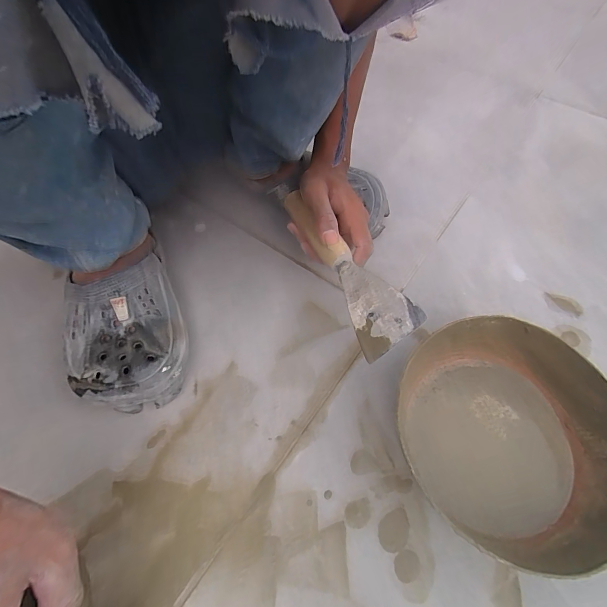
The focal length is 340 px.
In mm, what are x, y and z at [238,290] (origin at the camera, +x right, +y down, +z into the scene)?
(-76, -18, 422)

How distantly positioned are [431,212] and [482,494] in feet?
1.12

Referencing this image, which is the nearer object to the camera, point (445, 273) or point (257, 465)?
point (257, 465)

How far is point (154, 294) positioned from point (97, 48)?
25.1 centimetres

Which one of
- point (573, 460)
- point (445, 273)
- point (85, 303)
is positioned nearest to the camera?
point (573, 460)

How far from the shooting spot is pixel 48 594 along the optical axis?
0.718 ft

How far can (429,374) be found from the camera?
346mm

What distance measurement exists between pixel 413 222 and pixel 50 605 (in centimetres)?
47.7

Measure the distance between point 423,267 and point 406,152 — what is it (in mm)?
233

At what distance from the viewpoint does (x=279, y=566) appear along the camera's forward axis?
289mm

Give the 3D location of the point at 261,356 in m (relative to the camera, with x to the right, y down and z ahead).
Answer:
(-0.043, 0.056, 0.376)

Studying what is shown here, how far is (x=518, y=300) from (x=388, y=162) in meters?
0.29

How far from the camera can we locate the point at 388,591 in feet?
0.90

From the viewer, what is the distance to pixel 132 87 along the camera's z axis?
0.16m

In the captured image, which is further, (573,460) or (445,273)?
(445,273)

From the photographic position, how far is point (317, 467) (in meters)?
0.32

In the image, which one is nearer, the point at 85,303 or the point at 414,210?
the point at 85,303

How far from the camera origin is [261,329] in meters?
0.39

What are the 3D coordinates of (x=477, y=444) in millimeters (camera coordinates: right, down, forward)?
(167, 133, 315)

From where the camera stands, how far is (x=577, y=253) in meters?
0.42

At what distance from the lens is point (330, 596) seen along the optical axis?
27.6cm

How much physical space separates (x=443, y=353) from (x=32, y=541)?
33.3 cm

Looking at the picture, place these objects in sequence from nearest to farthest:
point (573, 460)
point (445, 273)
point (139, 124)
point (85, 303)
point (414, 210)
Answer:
point (139, 124) → point (573, 460) → point (85, 303) → point (445, 273) → point (414, 210)
